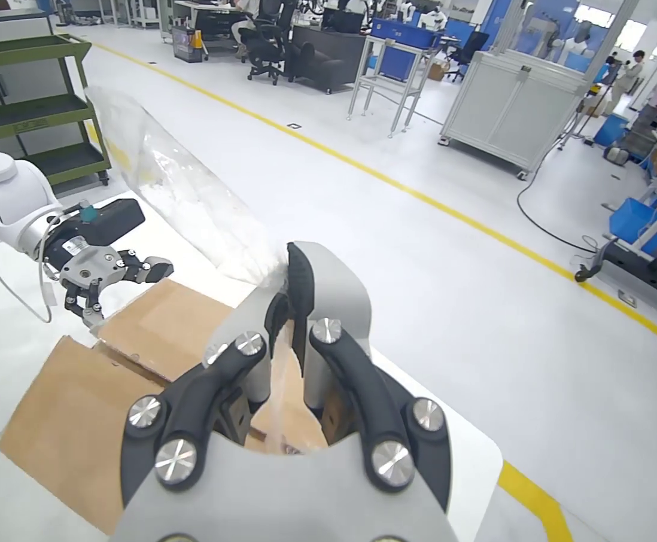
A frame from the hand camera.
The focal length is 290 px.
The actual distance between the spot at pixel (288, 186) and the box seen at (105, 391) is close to 185.0 centimetres.
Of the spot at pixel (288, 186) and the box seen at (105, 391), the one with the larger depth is the spot at pixel (288, 186).
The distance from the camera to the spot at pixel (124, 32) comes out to 418.9 centimetres.
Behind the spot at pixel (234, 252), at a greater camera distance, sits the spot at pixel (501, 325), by 140.4 centimetres.
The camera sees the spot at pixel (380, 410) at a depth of 6.9 centimetres.
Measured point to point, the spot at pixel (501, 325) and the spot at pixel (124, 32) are 665.2 centimetres apart.
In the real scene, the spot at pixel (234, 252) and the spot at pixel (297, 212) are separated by 172.1 centimetres, point to point.
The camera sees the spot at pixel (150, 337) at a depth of 30.3 centimetres.
